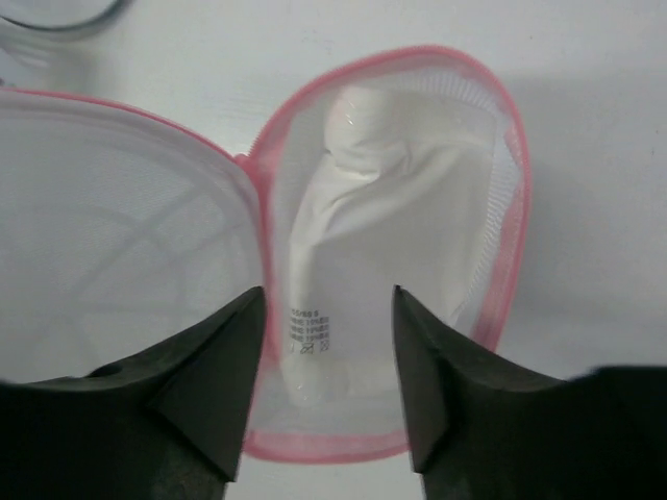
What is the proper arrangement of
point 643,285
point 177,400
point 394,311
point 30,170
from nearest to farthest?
1. point 177,400
2. point 30,170
3. point 394,311
4. point 643,285

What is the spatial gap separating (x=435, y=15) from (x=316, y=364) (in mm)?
255

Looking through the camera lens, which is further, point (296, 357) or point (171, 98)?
point (171, 98)

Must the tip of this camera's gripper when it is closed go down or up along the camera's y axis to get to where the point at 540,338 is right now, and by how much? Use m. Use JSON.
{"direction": "down", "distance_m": 0.043}

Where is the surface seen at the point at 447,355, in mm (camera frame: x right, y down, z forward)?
(22, 23, 85)

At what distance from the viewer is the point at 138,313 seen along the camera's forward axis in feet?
0.478

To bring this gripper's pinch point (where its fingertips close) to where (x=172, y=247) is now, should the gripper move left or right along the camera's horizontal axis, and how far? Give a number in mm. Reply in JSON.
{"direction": "left", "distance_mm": 52}

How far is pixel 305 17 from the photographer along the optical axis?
1.011 feet

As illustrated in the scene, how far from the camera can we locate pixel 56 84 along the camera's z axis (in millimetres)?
355

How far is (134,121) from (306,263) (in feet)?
0.261

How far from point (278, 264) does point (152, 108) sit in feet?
0.806

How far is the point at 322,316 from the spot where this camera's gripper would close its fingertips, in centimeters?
2.5

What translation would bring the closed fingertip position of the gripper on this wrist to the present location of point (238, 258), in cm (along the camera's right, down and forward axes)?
(-3.4, -1.4, 0.4)

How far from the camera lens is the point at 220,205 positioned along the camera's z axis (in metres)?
0.139

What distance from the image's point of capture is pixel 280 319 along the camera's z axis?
17.3cm

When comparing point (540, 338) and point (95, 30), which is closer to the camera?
point (540, 338)

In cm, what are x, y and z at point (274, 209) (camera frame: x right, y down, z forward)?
(-2.7, -1.5, 16.5)

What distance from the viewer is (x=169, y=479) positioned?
0.236 ft

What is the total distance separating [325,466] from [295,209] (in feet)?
0.745

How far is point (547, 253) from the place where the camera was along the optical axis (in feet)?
0.899

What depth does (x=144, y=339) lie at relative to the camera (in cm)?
15.3

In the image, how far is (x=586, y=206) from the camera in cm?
26.9

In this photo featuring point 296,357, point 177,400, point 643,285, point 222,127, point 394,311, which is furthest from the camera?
point 222,127

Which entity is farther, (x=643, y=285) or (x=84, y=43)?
(x=84, y=43)

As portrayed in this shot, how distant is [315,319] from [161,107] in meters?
0.259

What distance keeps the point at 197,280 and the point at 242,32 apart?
0.250 m

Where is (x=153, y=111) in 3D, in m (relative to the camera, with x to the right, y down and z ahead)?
(-0.156, -0.112, 0.336)
